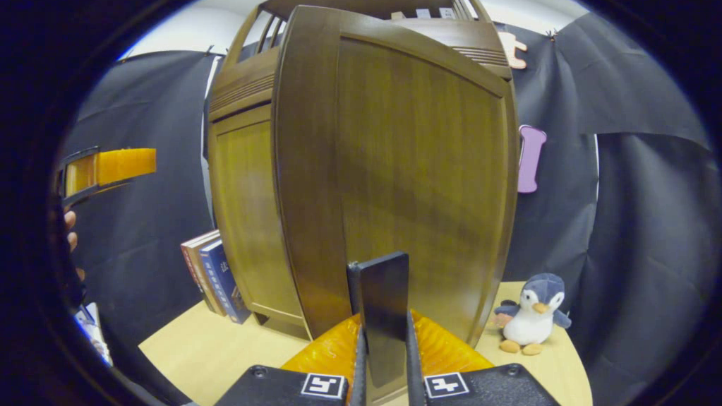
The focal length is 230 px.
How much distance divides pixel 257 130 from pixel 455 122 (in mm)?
325

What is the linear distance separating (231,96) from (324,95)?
1.258ft

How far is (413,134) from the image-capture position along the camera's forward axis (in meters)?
0.176

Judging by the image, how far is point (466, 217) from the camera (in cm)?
22.8

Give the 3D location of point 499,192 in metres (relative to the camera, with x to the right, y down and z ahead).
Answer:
(0.175, -0.020, 0.252)

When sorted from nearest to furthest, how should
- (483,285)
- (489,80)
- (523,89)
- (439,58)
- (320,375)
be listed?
(320,375), (439,58), (489,80), (483,285), (523,89)

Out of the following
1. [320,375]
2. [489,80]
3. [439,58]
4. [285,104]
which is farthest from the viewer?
[489,80]

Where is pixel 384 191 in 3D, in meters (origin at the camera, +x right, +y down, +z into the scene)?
(0.017, -0.010, 0.171)

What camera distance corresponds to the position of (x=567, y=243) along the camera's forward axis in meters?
0.672

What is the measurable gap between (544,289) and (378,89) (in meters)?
0.478

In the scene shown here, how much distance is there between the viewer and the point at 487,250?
10.37 inches

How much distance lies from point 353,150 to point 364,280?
97 mm

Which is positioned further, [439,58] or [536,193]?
[536,193]

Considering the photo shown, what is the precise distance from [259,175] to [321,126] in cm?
29.0

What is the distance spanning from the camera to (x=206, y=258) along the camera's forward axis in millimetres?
473

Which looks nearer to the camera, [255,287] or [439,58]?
[439,58]

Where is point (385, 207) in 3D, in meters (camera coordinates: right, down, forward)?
(0.019, 0.004, 0.174)

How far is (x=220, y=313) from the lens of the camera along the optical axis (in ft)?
1.837

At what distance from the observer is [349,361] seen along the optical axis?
0.077 meters

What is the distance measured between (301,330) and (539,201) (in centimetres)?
103.2

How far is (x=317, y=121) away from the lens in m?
0.132

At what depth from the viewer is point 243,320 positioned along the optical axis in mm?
550

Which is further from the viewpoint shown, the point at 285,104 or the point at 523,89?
the point at 523,89
